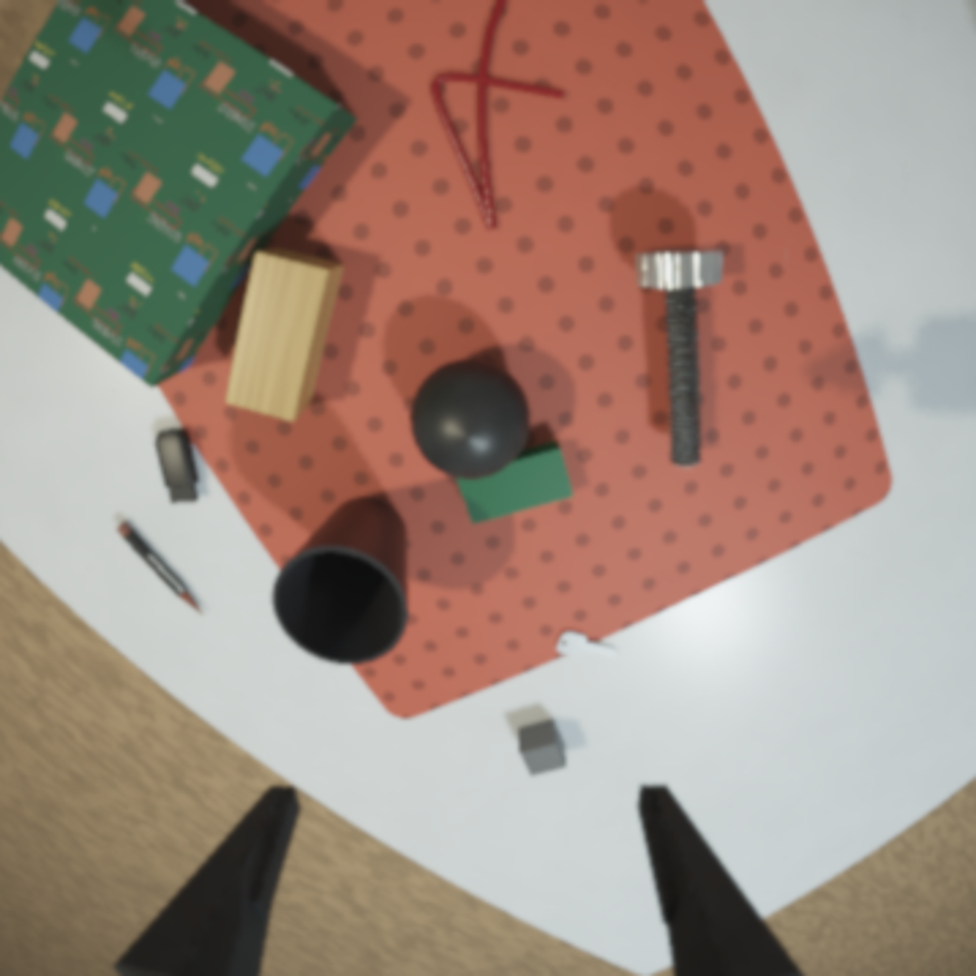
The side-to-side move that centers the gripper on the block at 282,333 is 4.3 in to the left.
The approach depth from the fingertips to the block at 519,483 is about 11.4 in.
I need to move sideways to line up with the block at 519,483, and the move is 0.8 in to the right.
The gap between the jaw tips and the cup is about 12.3 in.
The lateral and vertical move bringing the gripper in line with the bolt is 4.2 in to the right and 2.1 in up.
